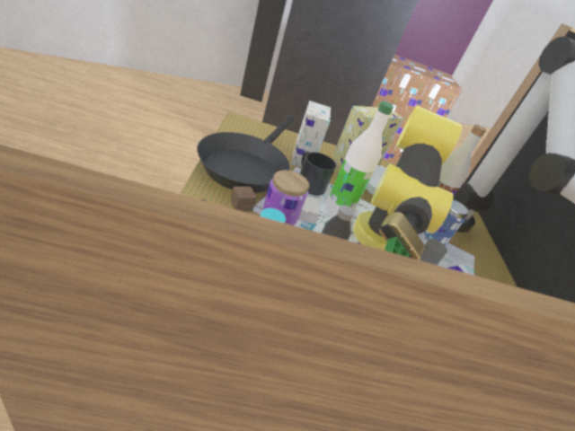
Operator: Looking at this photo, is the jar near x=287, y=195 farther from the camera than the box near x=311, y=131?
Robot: nope
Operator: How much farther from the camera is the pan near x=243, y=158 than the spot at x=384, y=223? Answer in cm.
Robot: 30.8 cm
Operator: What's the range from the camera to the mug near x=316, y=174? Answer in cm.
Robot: 94.3 cm
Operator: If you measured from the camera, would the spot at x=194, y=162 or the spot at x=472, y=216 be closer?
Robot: the spot at x=472, y=216
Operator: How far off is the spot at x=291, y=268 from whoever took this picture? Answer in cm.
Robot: 22.4 cm
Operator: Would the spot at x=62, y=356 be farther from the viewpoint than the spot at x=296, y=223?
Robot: nope
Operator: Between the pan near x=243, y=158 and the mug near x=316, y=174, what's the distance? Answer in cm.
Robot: 21.8 cm
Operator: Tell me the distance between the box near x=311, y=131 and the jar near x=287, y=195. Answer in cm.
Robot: 29.3 cm
